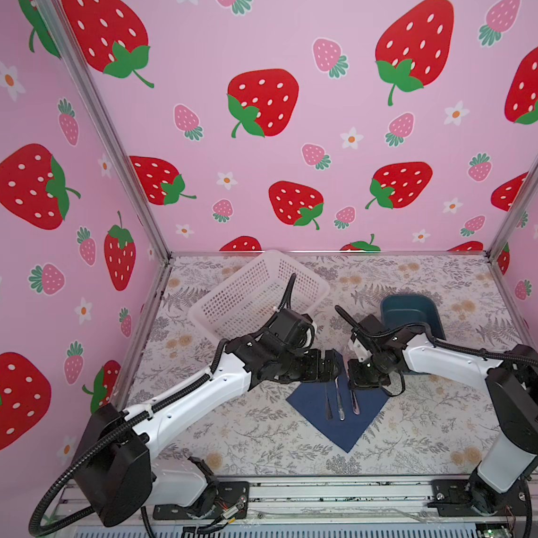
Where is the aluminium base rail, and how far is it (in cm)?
(367, 514), 74.2 cm
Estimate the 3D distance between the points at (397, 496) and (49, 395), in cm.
78.1
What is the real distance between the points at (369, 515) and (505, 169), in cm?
100.7
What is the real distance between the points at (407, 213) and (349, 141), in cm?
31.6
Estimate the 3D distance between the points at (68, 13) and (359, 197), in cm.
83.0
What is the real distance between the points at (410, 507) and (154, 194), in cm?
110.5
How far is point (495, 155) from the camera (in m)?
1.01
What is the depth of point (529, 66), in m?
0.82
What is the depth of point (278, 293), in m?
1.12
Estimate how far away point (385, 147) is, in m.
0.98
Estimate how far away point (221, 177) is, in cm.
105.1
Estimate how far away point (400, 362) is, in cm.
66.6
